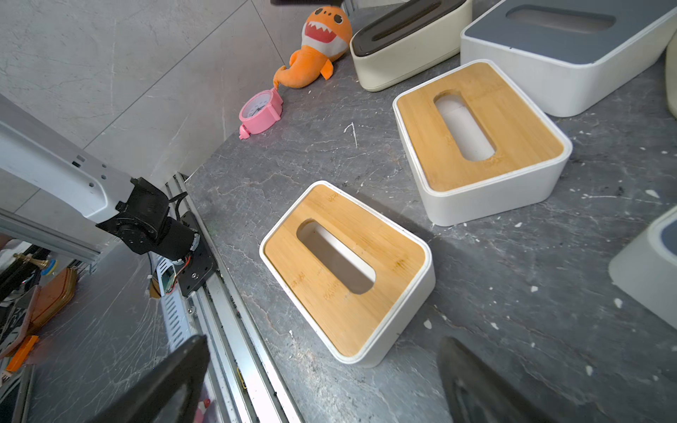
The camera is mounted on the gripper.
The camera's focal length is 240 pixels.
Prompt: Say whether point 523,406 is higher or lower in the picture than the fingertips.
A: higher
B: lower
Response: B

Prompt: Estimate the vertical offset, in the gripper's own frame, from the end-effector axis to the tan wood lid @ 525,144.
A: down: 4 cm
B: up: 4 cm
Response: B

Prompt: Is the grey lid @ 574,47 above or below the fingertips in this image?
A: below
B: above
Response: B

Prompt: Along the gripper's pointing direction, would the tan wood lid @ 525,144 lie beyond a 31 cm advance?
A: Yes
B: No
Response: B

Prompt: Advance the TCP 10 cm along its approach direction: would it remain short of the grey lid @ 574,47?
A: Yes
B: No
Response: A

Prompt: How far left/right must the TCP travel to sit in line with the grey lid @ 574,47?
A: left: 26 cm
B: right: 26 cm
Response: B

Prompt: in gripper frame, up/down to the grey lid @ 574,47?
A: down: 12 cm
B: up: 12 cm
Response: B

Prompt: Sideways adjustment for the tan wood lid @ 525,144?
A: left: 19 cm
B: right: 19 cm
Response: B

